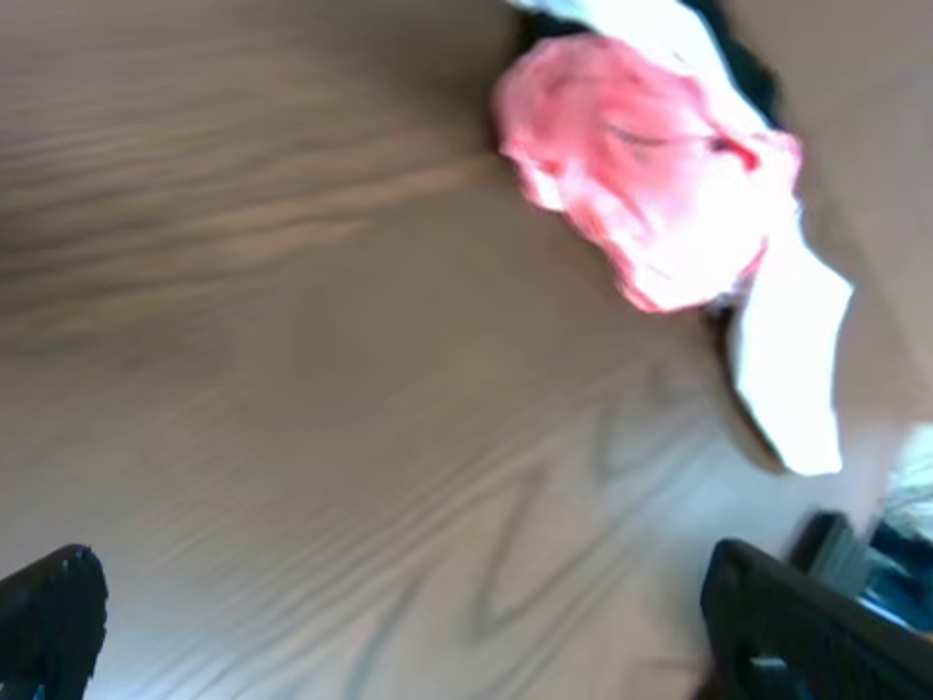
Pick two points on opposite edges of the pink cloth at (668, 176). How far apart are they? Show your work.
True size ≈ 23.9 cm
Endpoints: (538, 46), (755, 263)
Size in the image = sqrt((755 - 538)^2 + (263 - 46)^2) = 307 px
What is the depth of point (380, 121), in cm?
39.6
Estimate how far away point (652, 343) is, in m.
0.49
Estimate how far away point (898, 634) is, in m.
0.07
